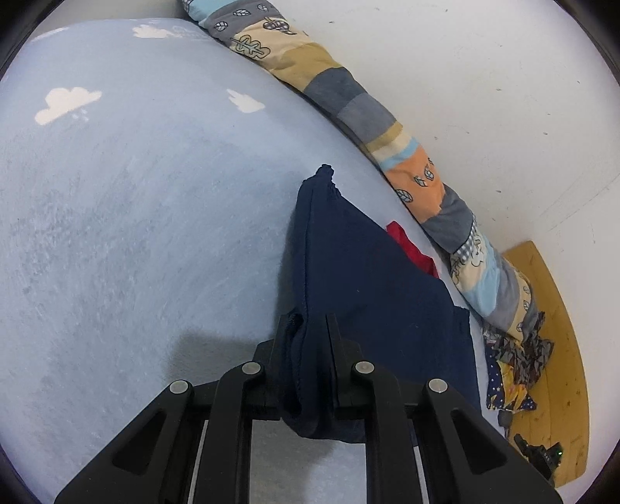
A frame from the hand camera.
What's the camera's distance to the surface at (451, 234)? 578 millimetres
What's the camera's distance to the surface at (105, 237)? 127 millimetres
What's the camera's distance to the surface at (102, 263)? 119 millimetres
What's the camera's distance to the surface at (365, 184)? 492 millimetres
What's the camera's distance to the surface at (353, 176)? 467 millimetres
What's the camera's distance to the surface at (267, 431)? 141 millimetres
